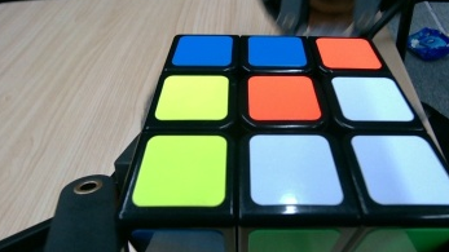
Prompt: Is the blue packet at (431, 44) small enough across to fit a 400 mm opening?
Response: Yep

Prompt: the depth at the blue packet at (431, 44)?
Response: Its depth is about 1.206 m.

